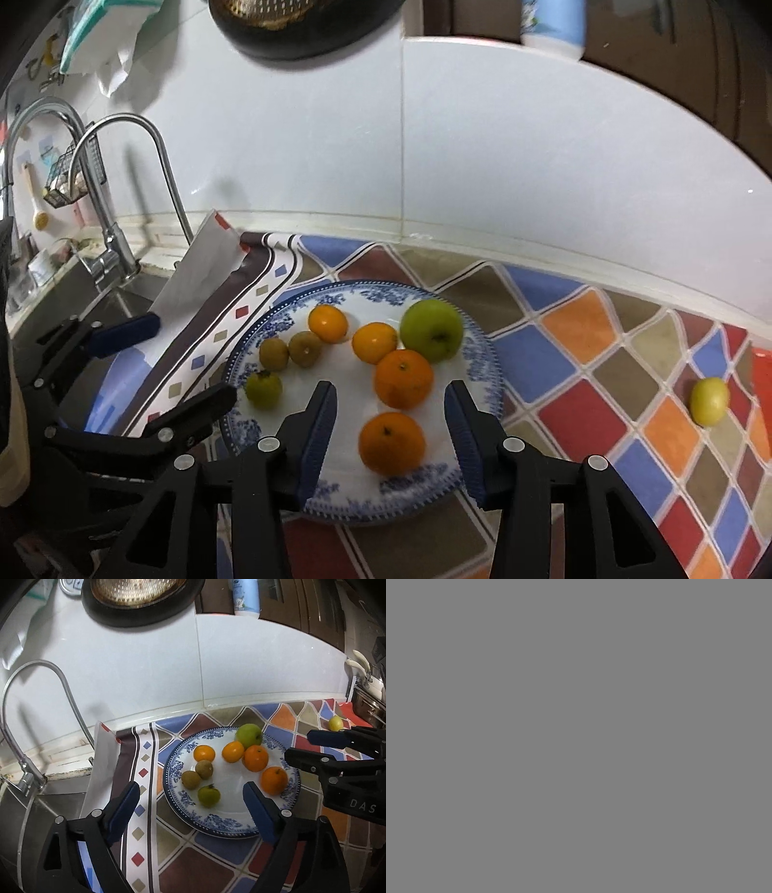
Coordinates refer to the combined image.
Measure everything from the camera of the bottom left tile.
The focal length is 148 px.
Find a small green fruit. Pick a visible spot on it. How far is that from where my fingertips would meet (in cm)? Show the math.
Where the fingertips would meet: pixel (190, 781), depth ~ 13.1 cm
Small green fruit: pixel (208, 796), depth ~ 17.4 cm
Forward = object depth - fingertip depth = 17.4 - 13.1 = 4.3 cm
Right of the fingertips ~ 2.2 cm
Down from the fingertips ~ 3.0 cm
Total distance = sqrt(forward**2 + right**2 + down**2) = sqrt(4.3**2 + 2.2**2 + 3.0**2) = 5.7 cm
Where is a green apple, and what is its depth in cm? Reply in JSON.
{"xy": [248, 736], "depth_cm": 23.2}
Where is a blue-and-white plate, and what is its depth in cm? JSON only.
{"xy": [231, 823], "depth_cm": 15.5}
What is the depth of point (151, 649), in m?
0.227
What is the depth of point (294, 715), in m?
0.326
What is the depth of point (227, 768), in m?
0.233
